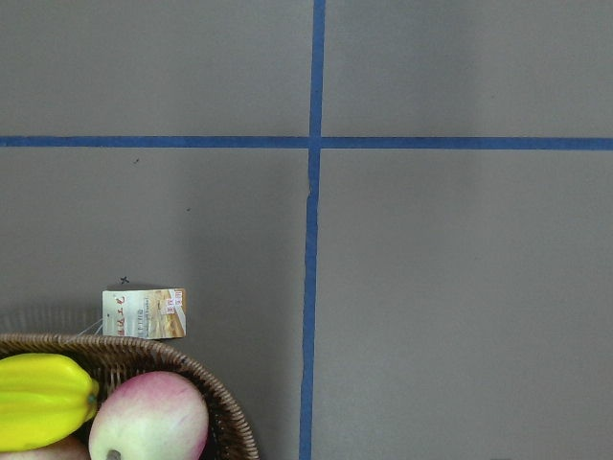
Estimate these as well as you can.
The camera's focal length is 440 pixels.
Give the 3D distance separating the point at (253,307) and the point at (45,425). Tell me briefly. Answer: I'd say 178 millimeters.
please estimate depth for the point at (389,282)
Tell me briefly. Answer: The depth is 374 millimeters.
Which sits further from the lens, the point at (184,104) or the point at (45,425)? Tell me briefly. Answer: The point at (184,104), it's more distant.
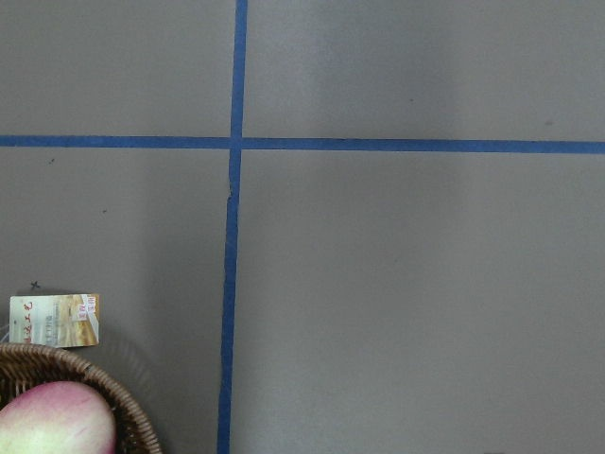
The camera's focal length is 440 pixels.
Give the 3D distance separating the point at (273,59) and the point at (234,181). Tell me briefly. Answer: I'd say 111 millimeters.
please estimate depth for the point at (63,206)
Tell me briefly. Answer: The depth is 375 millimeters.
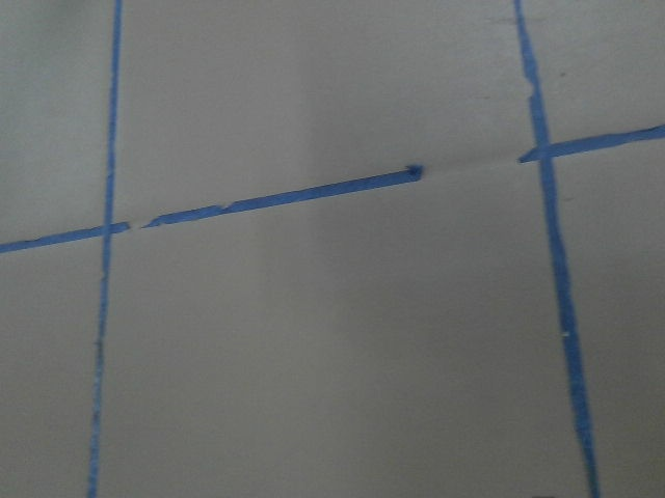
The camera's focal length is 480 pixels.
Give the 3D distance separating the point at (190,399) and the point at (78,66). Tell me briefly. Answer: I'd say 387 millimeters.
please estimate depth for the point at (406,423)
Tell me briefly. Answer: The depth is 344 millimeters.
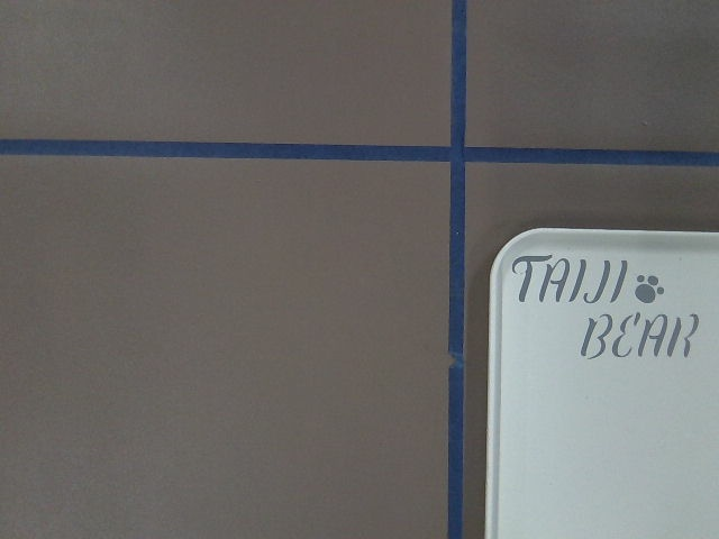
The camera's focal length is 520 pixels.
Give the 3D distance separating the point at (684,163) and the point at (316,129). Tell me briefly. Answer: I'd say 250 millimeters.
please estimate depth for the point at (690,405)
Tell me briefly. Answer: The depth is 353 millimeters.
